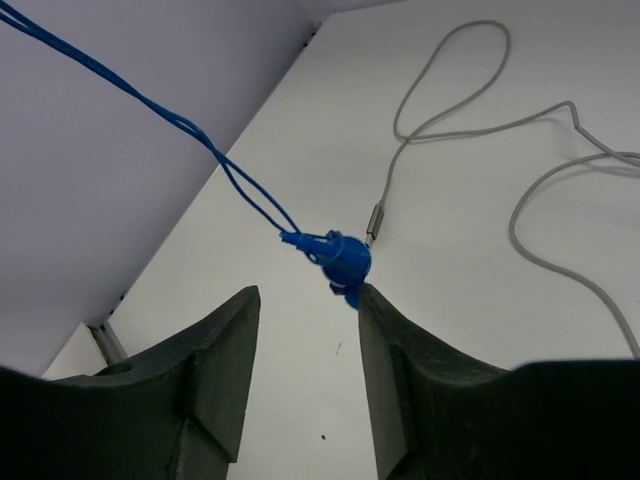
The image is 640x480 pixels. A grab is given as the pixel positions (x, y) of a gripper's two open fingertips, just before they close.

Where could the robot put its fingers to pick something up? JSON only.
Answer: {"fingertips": [[365, 225], [391, 223]]}

